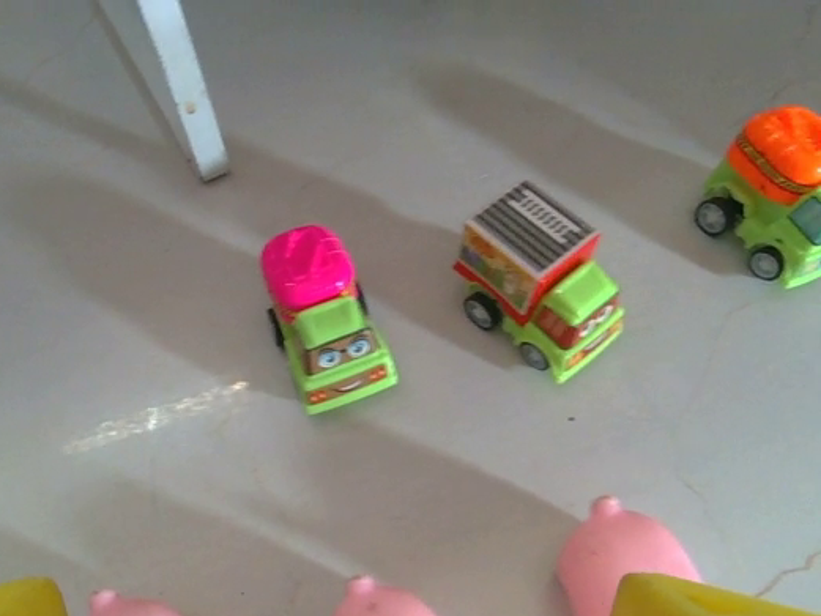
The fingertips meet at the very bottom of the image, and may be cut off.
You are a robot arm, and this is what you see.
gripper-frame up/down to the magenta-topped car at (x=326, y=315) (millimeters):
12 up
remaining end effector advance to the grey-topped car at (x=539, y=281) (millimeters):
94
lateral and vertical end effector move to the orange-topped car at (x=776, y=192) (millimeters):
136 to the right, 41 up
